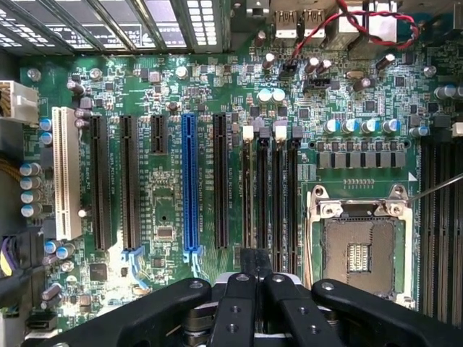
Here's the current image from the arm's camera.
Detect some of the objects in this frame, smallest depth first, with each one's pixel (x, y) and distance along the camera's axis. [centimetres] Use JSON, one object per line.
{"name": "white plastic connector", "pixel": [22, 101], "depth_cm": 17.1}
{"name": "white plastic connector", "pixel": [281, 133], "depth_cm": 17.6}
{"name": "white plastic connector", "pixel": [457, 127], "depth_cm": 17.7}
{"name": "white plastic connector", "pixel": [248, 131], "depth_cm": 17.7}
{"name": "white expansion slot", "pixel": [66, 171], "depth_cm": 17.8}
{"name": "black memory slot", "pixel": [263, 144], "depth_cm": 18.1}
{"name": "black memory slot", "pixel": [294, 145], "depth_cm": 18.2}
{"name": "black expansion slot", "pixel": [99, 170], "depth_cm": 18.4}
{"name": "black expansion slot", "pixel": [159, 129], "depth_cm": 18.6}
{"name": "black expansion slot", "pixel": [219, 121], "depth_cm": 18.6}
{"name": "blue expansion slot", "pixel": [190, 186], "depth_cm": 18.7}
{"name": "black expansion slot", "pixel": [130, 194], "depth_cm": 18.8}
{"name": "black expansion slot", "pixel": [247, 183], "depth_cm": 19.2}
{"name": "black memory slot", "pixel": [278, 202], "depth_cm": 19.2}
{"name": "green computer motherboard", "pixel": [207, 158], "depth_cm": 19.3}

